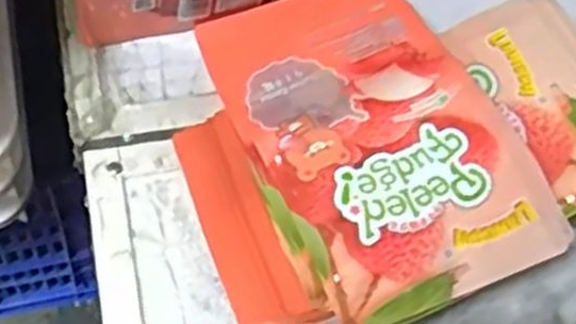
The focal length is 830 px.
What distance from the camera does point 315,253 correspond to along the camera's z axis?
52.5cm

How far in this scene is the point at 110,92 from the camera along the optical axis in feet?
2.027

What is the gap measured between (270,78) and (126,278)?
0.572 feet

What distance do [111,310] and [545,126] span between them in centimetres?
32.0

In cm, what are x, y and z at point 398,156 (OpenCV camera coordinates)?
(7.2, -0.4, 54.9)

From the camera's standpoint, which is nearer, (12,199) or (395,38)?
(395,38)

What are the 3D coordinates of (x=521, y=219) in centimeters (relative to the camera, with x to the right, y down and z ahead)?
(14.6, 3.5, 54.0)

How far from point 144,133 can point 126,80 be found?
51 mm

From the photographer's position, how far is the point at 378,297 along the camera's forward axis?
518 millimetres

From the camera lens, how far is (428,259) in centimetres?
52.7

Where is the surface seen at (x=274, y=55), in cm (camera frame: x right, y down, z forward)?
(-1.0, -7.9, 61.4)

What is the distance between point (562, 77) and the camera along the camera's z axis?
59.8 cm

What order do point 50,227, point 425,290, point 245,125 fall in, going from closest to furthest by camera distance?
point 425,290 < point 245,125 < point 50,227

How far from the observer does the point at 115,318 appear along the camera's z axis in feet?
1.761

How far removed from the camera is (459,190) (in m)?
0.540

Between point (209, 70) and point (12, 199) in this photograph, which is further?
point (12, 199)

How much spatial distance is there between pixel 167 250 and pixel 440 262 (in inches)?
7.09

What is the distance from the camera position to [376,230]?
1.728ft

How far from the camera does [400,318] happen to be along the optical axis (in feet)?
1.696

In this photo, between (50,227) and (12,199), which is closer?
(12,199)

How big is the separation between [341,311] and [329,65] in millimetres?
183

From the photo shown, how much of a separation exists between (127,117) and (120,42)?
2.56 inches

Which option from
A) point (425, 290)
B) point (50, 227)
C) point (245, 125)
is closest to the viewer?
point (425, 290)
